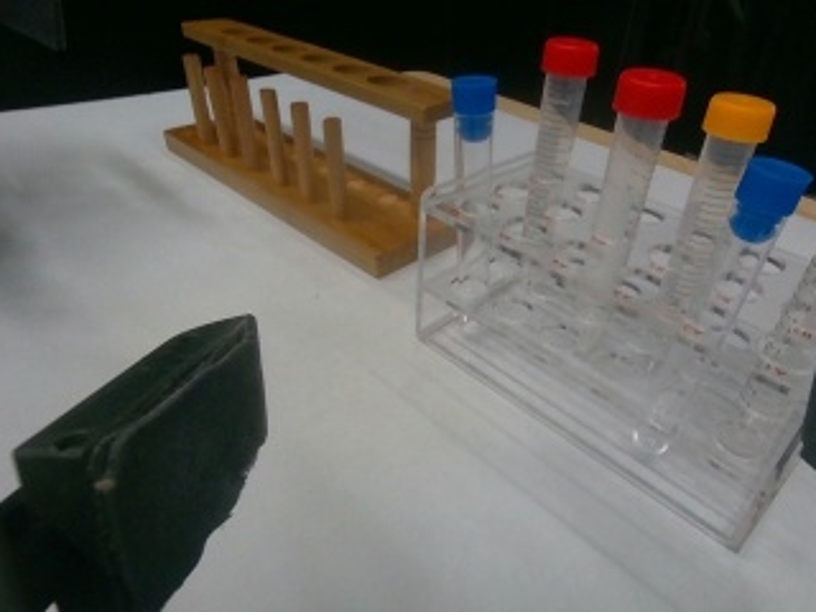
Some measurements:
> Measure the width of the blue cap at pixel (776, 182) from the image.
Approximately 1.3 cm.
